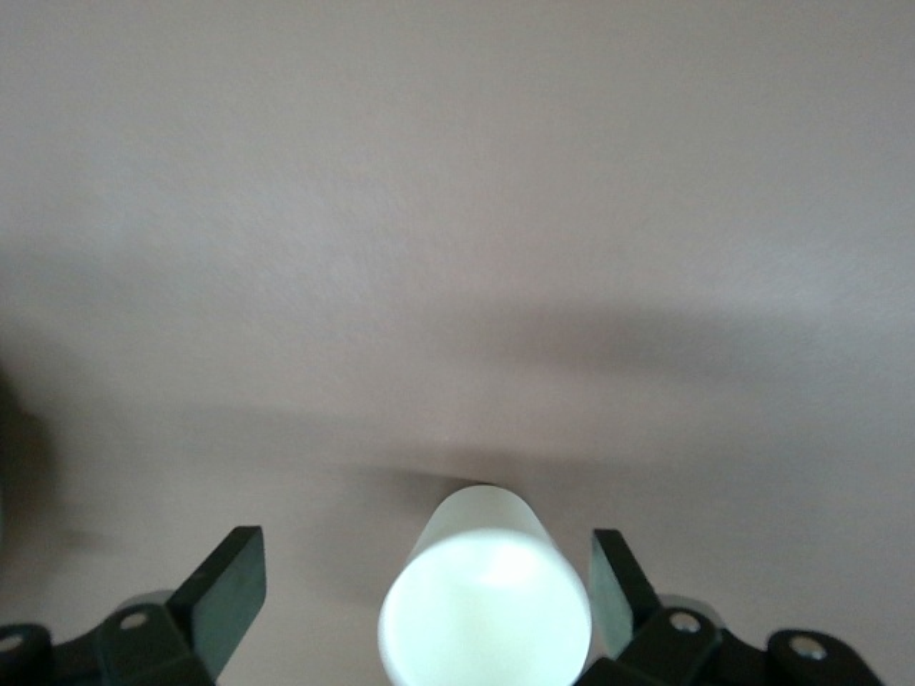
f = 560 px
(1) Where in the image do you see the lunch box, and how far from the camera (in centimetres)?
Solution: not found
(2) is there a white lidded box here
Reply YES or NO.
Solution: NO
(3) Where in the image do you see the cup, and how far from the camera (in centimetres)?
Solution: <486, 600>, 20.3 centimeters
